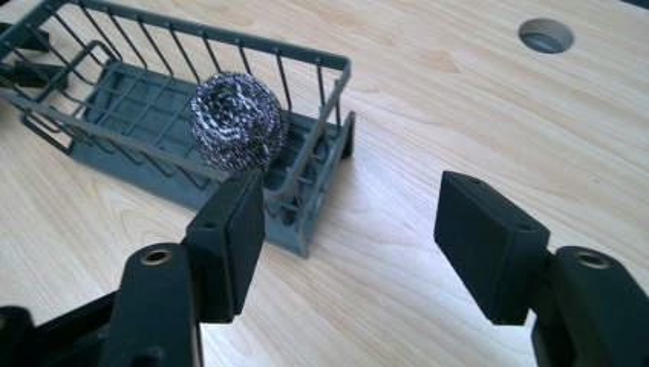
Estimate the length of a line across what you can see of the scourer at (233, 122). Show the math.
Actual span ≈ 5.4 cm
Edge pixels: (192, 122), (288, 122)
Span in pixels = 288 - 192 = 96 px
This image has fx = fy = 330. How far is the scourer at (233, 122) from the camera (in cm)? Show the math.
Depth = focal length * actual span / span in pixels = 330 * 5.4 / 96 = 18.6 cm
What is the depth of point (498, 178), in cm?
25.8
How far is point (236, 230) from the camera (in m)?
0.076
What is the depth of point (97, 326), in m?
0.066
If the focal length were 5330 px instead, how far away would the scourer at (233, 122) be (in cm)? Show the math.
Depth = focal length * actual span / span in pixels = 5330 * 5.4 / 96 = 299.8 cm
